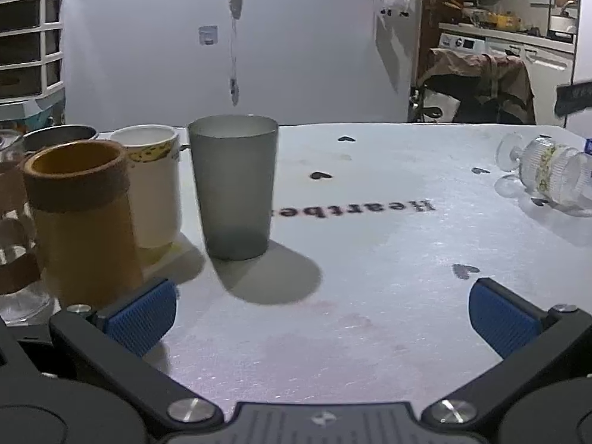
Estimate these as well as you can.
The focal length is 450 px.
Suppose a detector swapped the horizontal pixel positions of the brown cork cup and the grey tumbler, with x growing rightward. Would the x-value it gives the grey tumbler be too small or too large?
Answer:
Too small.
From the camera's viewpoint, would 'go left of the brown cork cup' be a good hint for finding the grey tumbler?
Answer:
No.
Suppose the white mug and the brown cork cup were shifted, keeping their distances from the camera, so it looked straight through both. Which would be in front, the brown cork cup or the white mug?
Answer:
The brown cork cup.
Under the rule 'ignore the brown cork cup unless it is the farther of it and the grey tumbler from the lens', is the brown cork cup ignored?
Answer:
Yes.
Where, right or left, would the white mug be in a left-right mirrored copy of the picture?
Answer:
Right.
